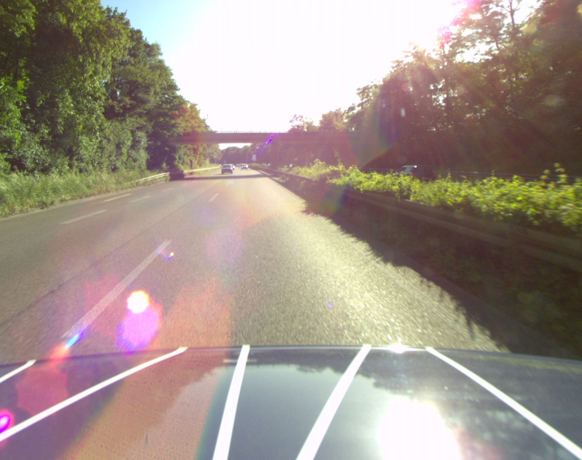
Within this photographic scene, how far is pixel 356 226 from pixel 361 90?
65823 millimetres

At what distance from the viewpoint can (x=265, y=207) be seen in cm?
1338

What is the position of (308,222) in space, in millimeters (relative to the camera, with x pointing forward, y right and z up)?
(10085, 420, 251)

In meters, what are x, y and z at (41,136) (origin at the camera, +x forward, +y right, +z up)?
(17.36, -13.58, 4.97)

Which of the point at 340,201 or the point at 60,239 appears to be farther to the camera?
the point at 340,201

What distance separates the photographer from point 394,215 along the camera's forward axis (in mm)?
7539

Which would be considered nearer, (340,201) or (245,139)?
(340,201)

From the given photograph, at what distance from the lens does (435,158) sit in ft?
137

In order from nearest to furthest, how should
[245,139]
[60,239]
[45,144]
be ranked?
[60,239]
[45,144]
[245,139]

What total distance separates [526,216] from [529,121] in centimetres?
3020

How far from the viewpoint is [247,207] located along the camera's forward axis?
13.4 metres

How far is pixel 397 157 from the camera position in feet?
164

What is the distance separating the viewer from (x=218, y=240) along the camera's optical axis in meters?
7.74

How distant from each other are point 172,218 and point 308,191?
779 centimetres

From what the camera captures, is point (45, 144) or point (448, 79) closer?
point (45, 144)

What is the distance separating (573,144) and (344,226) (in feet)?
75.7

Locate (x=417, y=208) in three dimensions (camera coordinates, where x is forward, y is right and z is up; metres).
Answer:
(7.23, 2.36, 0.47)

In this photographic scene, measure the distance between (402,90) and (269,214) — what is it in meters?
38.3

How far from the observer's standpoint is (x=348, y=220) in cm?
998

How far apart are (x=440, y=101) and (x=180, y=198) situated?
38592 mm

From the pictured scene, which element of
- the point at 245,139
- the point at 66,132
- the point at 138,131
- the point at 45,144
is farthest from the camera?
the point at 245,139

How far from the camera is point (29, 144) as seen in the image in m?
16.2

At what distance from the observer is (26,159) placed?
15.9 meters
